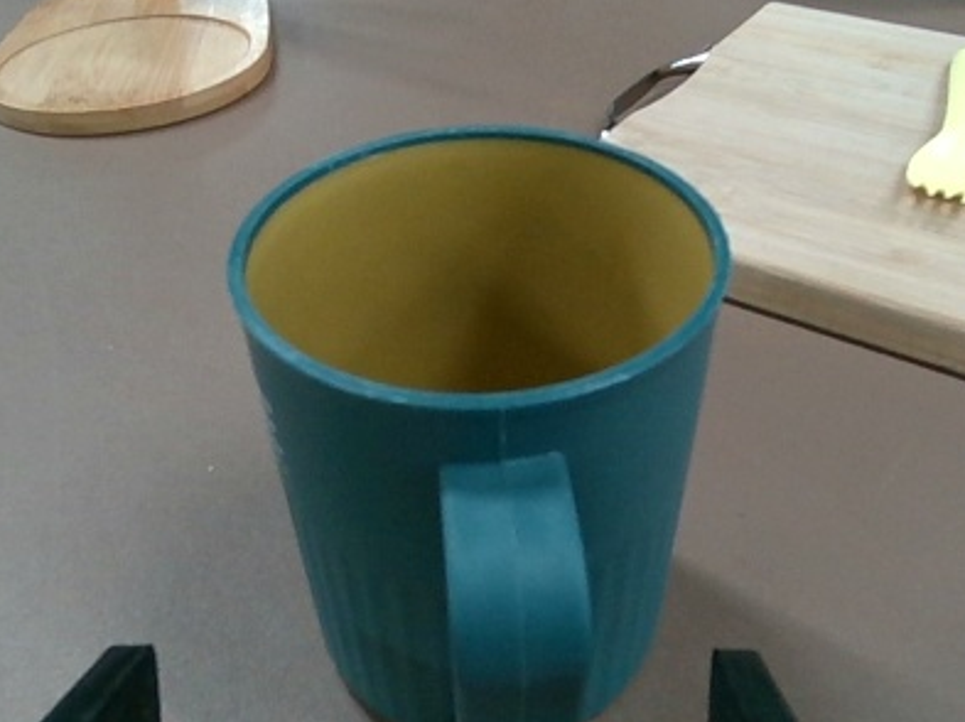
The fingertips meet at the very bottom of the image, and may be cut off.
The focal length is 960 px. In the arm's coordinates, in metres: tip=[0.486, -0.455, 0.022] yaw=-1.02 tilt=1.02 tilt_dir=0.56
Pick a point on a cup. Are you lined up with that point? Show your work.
Cup: at (475, 408)
Going straight down, the gripper lands at: (434, 704)
Error right in the image: about 0.009 m
Error up in the image: about 0.001 m
Image right, in the arm's axes = (cos(yaw), sin(yaw)) = (cos(-1.02), sin(-1.02)) = (0.523, -0.852)
Image up, in the arm's axes = (-sin(yaw), cos(yaw)) = (0.852, 0.523)
Move = error right * image right + error up * image up = 0.009 * (0.523, -0.852) + 0.001 * (0.852, 0.523) = (0.006, -0.007) m
Goal = tip + move = (0.486, -0.455) + (0.006, -0.007) = (0.492, -0.462) m
Length of the move = sqrt(0.006^2 + (-0.007)^2) = 0.009 m
Lined up (within 0.02 m)? 0.009 < 0.02, so yes
